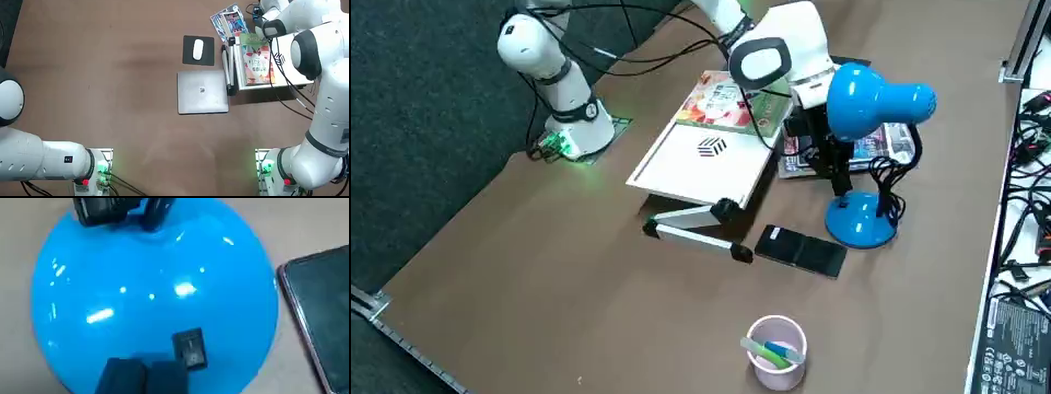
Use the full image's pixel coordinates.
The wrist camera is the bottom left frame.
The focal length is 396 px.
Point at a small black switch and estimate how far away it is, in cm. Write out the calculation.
Position in the image: (189, 348)
Edges: (186, 329), (193, 371)
Span in pixels = √((193 - 186)² + (371 - 329)²) = 43 px
Physical span ≈ 2.0 cm
Distance from the camera = focal length · physical span / span in pixels = 396 · 2.0 / 43 = 18.4 cm
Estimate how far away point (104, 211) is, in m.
0.179
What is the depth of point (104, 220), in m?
0.187
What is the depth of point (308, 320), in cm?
23.5
